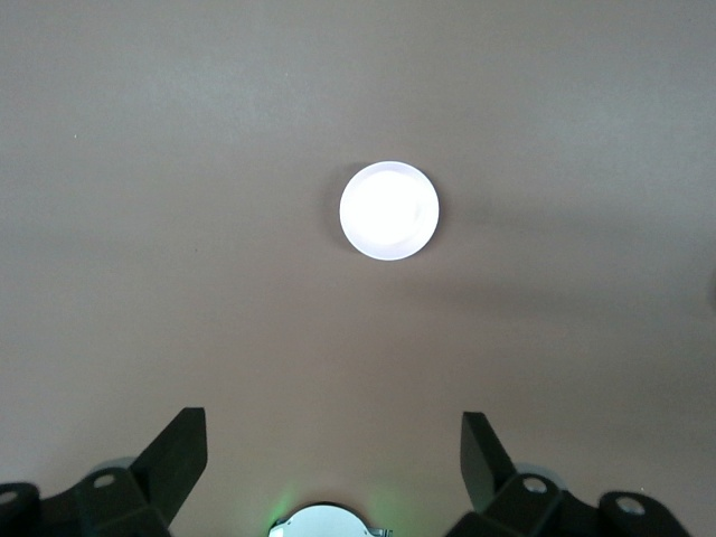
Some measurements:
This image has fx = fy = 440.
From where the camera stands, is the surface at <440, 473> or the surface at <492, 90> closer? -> surface at <492, 90>
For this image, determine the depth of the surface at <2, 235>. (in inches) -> 23.3
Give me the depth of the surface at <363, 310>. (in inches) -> 23.7
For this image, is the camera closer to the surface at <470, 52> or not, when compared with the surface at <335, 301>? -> yes
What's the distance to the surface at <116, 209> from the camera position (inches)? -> 22.7
